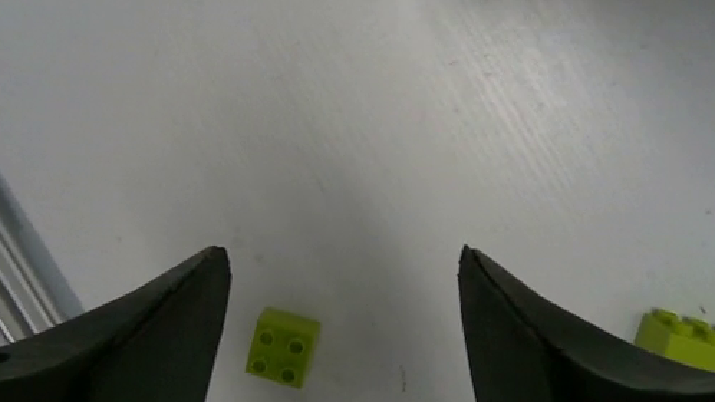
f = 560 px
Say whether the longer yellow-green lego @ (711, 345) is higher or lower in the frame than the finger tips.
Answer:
lower
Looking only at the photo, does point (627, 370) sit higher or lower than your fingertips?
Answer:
lower
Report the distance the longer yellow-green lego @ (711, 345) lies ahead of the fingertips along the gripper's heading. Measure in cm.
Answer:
3.1 cm
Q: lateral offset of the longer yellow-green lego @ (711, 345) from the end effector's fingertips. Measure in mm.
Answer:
168 mm right
